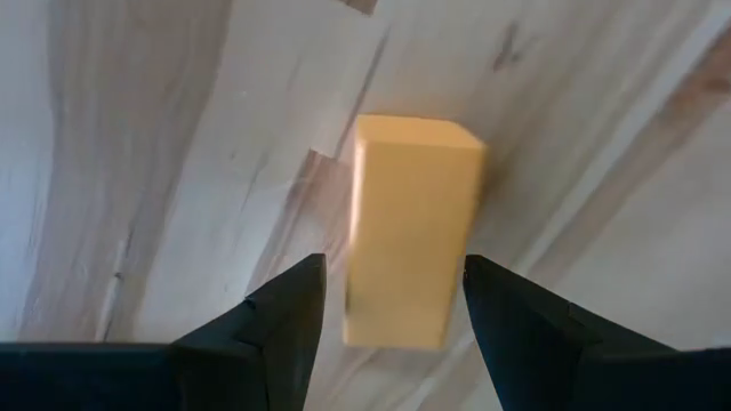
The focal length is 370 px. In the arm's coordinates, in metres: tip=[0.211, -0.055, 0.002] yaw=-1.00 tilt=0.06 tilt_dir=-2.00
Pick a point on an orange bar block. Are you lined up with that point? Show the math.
Orange bar block: at (406, 233)
Going straight down, the gripper lands at: (402, 273)
Gap right in the image: about -0.001 m
Gap up in the image: about 0.019 m
Image right, in the arm's axes = (cos(yaw), sin(yaw)) = (cos(-1.00), sin(-1.00)) = (0.540, -0.841)
Image up, in the arm's axes = (-sin(yaw), cos(yaw)) = (0.841, 0.540)
Move = gap right * image right + gap up * image up = -0.001 * (0.540, -0.841) + 0.019 * (0.841, 0.540) = (0.015, 0.011) m
Goal = tip + move = (0.211, -0.055) + (0.015, 0.011) = (0.226, -0.044) m
Length of the move = sqrt(0.015^2 + 0.011^2) = 0.019 m
Lined up (within 0.02 m)? 0.019 < 0.02, so yes
